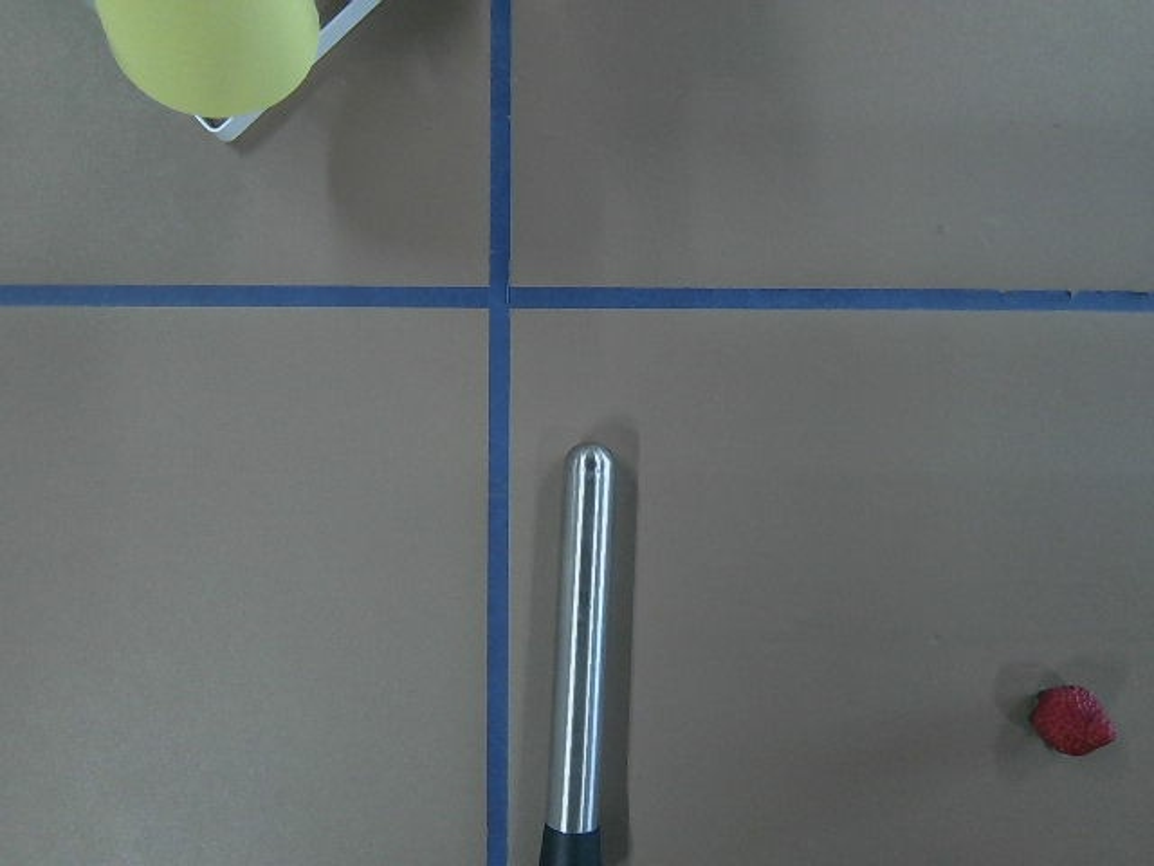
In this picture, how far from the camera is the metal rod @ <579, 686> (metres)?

Its depth is about 0.376m.

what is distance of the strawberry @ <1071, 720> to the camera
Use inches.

About 14.4in from the camera.

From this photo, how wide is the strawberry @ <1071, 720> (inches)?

It measures about 1.1in.

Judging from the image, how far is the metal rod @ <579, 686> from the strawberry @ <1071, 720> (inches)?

About 8.5in.

